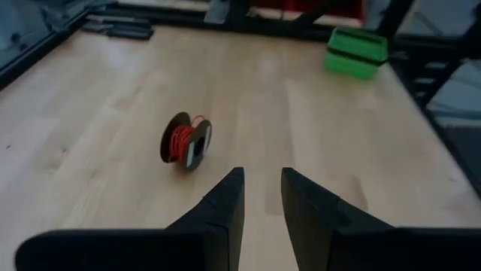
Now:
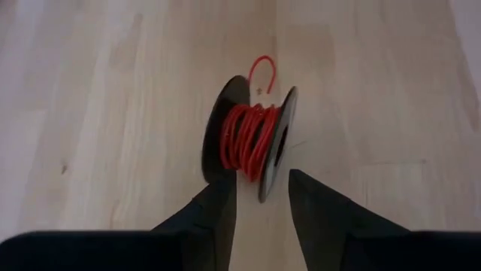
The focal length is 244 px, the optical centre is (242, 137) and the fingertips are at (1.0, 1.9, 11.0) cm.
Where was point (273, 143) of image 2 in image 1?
[192, 142]
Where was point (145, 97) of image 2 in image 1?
[131, 125]
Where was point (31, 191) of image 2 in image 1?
[33, 159]
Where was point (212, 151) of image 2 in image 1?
[165, 145]
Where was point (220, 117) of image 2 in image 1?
[171, 129]
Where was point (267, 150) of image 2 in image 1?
[189, 145]
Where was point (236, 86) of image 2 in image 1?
[182, 117]
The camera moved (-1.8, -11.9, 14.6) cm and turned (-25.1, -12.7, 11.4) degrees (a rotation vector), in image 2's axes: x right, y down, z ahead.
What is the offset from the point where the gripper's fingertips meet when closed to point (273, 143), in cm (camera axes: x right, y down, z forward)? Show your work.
In image 1: (192, 142)
Lens distortion: small
Corrected for the turn = (192, 142) rotated by (25.1, 12.7, -11.4) degrees = (236, 35)
Parallax in y = 35 - 143 = -108 px
Pixels from centre = 35 - 137 = -102 px
Depth = (focal length * move down - pixels from centre * move ahead) / parallax = (244 * (-11.9) - (-102) * 14.6) / (-108) = (-2903.6 - (-1489.2)) / (-108) = -1414.4 / (-108) = 13.1 cm
Right of the camera = (x - centre x) * depth / focal length = (273 - 242) * 13.1 / 244 = 1.7 cm
Down from the camera = (y - centre y) * depth / focal length = (143 - 137) * 13.1 / 244 = 0.3 cm
From the fingertips = (right, down, depth) - fingertips = (1.7, 0.3, 13.1) - (1.0, 1.9, 11.0) = (0.7, -1.6, 2.1) cm
Between the fingers? no
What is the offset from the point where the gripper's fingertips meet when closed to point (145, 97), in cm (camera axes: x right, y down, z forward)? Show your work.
In image 1: (131, 125)
Lens distortion: small
Corrected for the turn = (131, 125) rotated by (25.1, 12.7, -11.4) degrees = (173, 33)
Parallax in y = 33 - 97 = -64 px
Pixels from centre = 33 - 137 = -104 px
Depth = (focal length * move down - pixels from centre * move ahead) / parallax = (244 * (-11.9) - (-104) * 14.6) / (-64) = (-2903.6 - (-1518.4)) / (-64) = -1385.2 / (-64) = 21.6 cm
Right of the camera = (x - centre x) * depth / focal length = (145 - 242) * 21.6 / 244 = -8.6 cm
Down from the camera = (y - centre y) * depth / focal length = (97 - 137) * 21.6 / 244 = -3.5 cm
From the fingertips = (right, down, depth) - fingertips = (-8.6, -3.5, 21.6) - (1.0, 1.9, 11.0) = (-9.6, -5.4, 10.6) cm
Between the fingers? no
